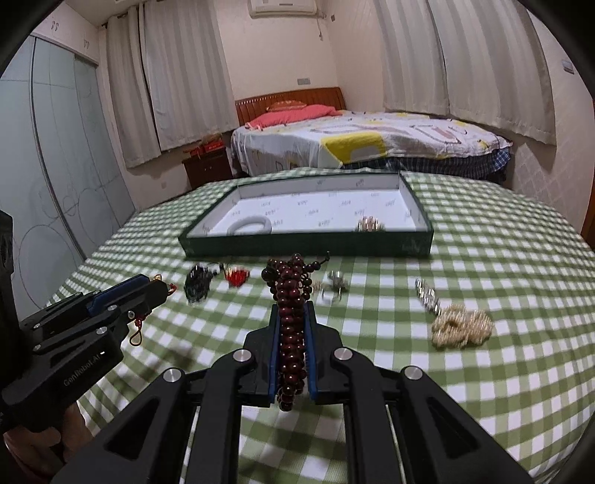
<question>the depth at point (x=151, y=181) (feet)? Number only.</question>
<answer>7.0</answer>
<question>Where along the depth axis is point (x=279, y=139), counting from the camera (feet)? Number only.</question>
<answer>2.8</answer>
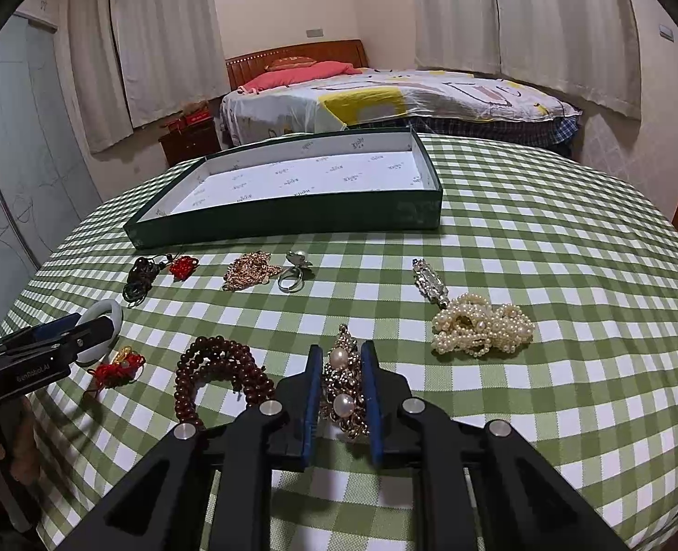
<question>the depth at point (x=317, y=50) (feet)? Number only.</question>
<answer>6.6</answer>
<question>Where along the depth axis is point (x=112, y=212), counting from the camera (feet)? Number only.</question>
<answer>1.4</answer>
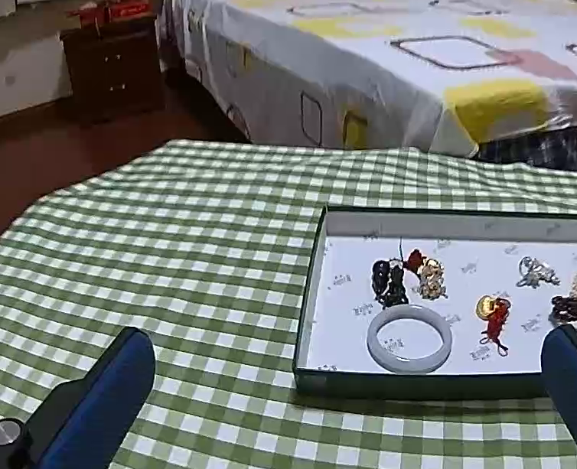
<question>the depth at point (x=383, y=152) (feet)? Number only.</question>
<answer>2.1</answer>
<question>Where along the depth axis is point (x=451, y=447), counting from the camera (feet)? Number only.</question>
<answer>0.9</answer>
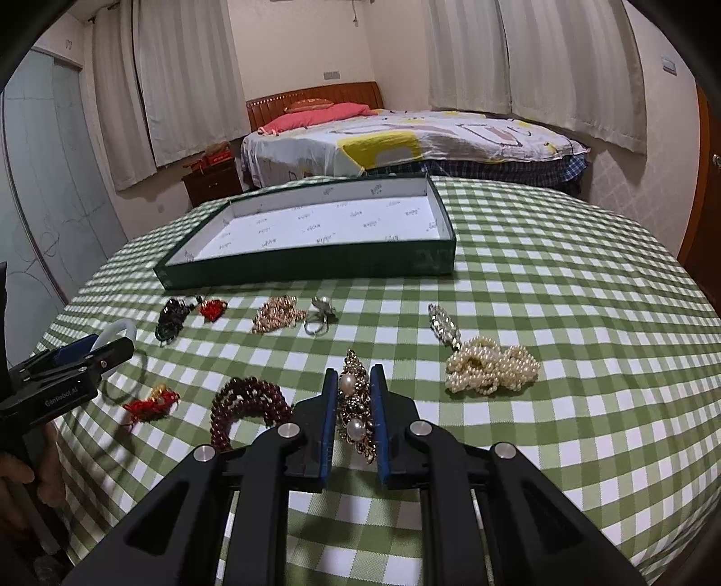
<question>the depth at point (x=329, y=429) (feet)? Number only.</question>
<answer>0.3</answer>
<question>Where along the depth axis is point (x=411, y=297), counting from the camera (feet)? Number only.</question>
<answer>0.7</answer>
